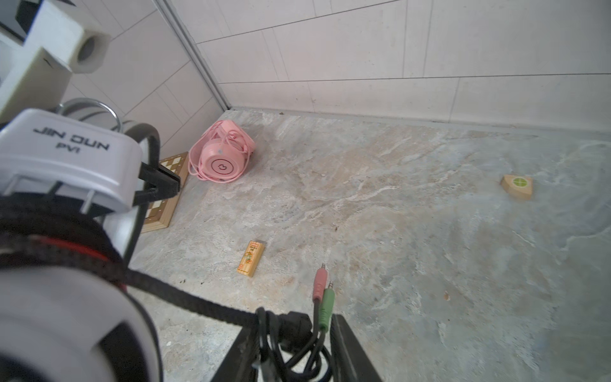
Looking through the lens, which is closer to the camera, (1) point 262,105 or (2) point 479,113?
(2) point 479,113

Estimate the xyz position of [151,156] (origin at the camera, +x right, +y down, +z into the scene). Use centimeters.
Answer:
(-11.9, -3.9, 17.9)

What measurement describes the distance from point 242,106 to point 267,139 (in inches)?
11.34

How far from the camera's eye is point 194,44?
0.691 meters

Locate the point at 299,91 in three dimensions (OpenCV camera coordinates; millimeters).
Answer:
(13, -302, 610)

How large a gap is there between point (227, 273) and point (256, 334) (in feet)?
1.168

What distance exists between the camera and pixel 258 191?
0.507m

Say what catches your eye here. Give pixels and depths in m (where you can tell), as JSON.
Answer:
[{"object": "pink plug", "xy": [320, 281]}, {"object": "green plug", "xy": [328, 304], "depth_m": 0.114}, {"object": "pink headphones", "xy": [221, 158], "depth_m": 0.501}]

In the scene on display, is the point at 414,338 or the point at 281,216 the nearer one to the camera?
the point at 414,338

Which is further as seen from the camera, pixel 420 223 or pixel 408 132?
pixel 408 132

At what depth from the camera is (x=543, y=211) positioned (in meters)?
0.294

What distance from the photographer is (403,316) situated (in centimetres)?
28.4

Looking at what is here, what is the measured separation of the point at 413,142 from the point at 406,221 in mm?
174

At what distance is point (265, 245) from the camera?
0.417 meters

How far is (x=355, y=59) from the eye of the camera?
46.2cm

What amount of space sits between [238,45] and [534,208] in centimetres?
71.8

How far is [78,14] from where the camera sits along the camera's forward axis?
137mm

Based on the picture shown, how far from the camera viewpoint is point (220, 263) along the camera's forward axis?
432 mm
